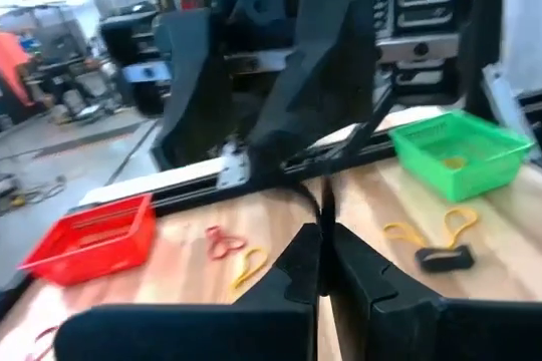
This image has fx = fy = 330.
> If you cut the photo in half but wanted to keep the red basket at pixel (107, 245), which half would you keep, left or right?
left
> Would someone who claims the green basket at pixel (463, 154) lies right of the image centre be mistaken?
no
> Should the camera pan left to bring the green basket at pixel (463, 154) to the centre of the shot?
no
